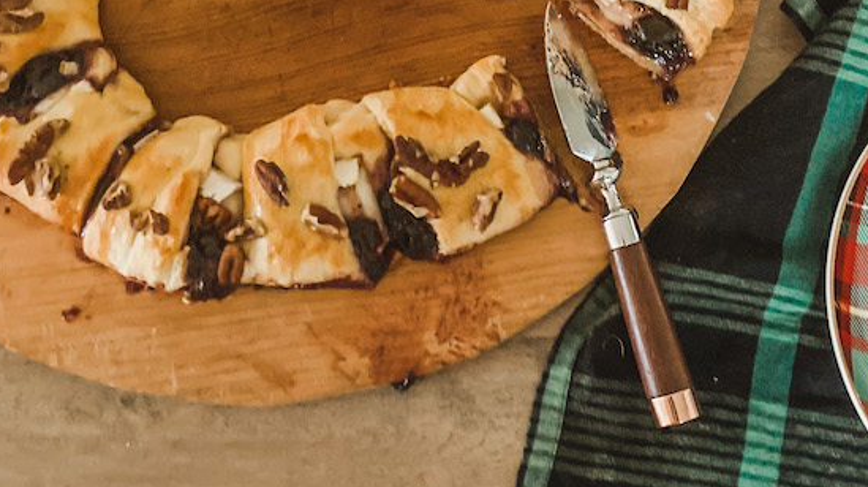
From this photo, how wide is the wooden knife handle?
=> Around 0.018 m across.
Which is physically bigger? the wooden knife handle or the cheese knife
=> It'd be the cheese knife.
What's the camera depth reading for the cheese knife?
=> Somewhere near 0.467 m.
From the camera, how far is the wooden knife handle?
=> Depth: 0.464 m.
